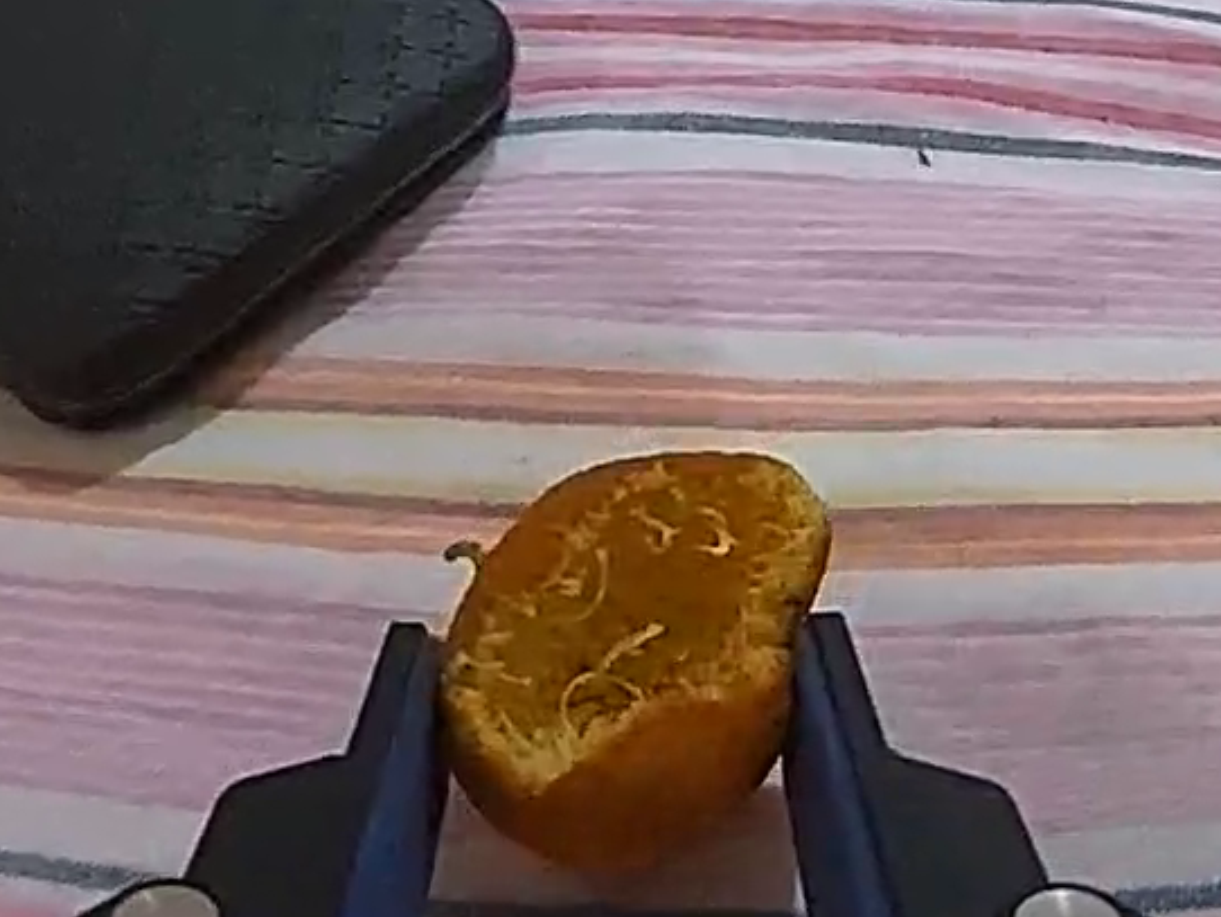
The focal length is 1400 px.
If you stood in front of the camera looking at it, would the black case at <70, 86> be on your left? Answer: no
To get rid of the part of the black case at <70, 86> with a single half-width crop, which side should I cut away, left or right? Answer: left
